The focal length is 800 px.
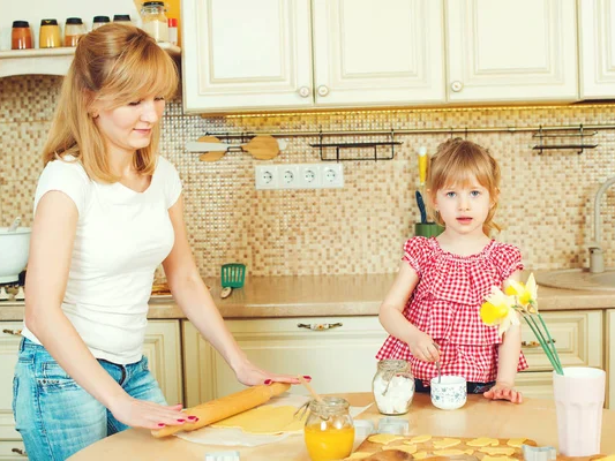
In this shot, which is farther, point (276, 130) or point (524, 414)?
point (276, 130)

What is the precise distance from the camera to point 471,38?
8.42 ft

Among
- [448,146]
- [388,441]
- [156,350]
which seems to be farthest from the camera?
[156,350]

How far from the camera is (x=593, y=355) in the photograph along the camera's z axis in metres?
2.42

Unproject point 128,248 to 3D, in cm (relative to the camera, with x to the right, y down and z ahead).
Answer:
(-34, 3, 154)

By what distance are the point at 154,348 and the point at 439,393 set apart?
1241 mm

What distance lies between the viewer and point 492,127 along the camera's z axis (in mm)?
2899

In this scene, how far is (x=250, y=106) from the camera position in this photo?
262cm

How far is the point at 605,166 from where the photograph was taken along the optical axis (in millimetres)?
2904

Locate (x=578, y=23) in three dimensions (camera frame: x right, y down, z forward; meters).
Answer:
(0.87, -0.67, 2.56)

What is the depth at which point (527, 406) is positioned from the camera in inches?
56.9

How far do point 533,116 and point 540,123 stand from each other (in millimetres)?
36

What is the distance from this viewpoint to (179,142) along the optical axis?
9.74ft

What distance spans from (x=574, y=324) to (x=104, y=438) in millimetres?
1543

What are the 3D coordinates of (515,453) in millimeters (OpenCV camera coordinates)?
(308, 332, 1184)

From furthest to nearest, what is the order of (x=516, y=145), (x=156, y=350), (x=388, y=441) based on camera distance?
(x=516, y=145) > (x=156, y=350) > (x=388, y=441)

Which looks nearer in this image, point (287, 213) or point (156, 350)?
point (156, 350)

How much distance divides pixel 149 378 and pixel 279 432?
1.35ft

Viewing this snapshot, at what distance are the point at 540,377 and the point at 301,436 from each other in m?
1.33

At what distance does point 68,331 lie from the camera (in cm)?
138

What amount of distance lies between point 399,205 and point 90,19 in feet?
4.29

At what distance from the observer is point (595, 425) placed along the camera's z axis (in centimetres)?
118
